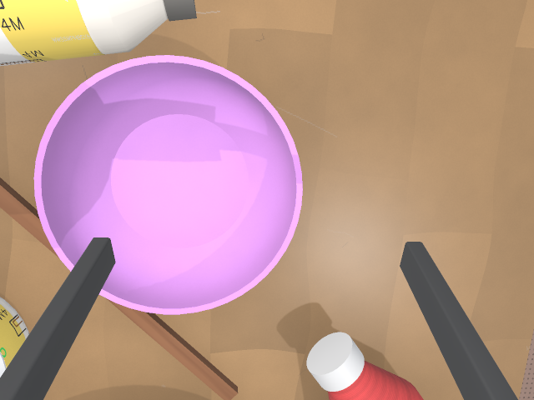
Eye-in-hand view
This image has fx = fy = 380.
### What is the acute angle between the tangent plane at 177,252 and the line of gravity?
57 degrees

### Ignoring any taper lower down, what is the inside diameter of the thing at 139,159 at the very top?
119 mm

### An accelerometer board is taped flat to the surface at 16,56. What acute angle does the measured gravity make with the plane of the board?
14 degrees

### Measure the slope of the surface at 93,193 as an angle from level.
38 degrees

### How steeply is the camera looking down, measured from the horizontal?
78 degrees

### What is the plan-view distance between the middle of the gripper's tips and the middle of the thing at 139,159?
37 mm

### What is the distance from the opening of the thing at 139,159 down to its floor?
35 mm

